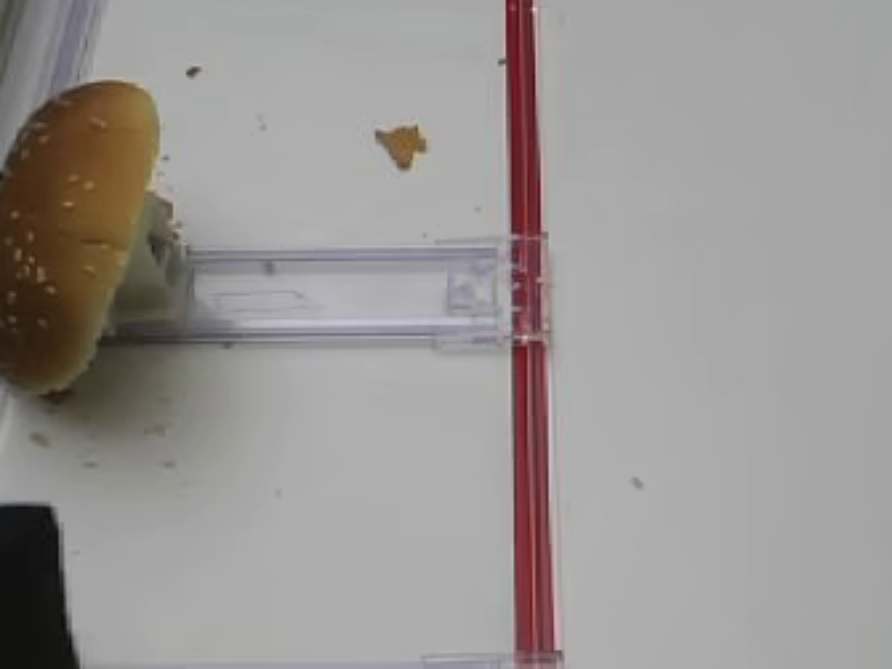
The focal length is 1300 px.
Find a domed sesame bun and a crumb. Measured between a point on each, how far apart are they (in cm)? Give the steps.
Domed sesame bun: pixel (54, 241), depth ≈ 32.5 cm
Crumb: pixel (406, 142), depth ≈ 44.5 cm
Offset across the image ≈ 8.7 cm
Depth offset = 44.5 - 32.5 = 12.0 cm
Distance = √(offset across the image² + depth offset²) = √(8.7² + 12.0²) = 14.8 cm
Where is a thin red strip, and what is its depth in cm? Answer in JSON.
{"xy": [533, 553], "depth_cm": 35.5}
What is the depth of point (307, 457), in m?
0.374
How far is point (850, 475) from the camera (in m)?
0.368
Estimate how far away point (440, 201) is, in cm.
43.0
